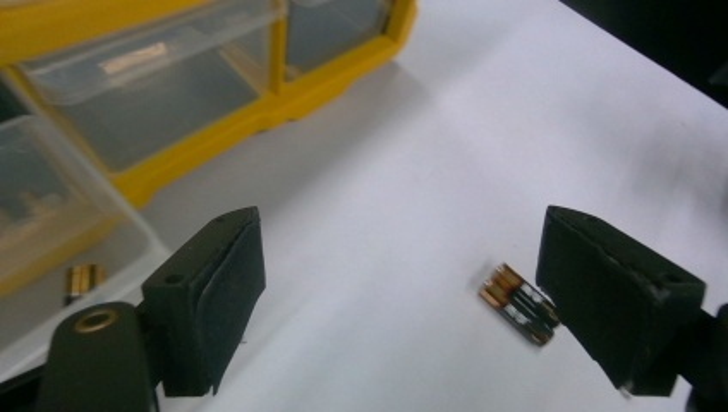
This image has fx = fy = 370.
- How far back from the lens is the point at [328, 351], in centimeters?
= 20.1
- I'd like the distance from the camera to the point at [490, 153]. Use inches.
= 12.1
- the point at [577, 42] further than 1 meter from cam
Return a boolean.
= False
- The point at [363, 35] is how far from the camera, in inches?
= 11.4
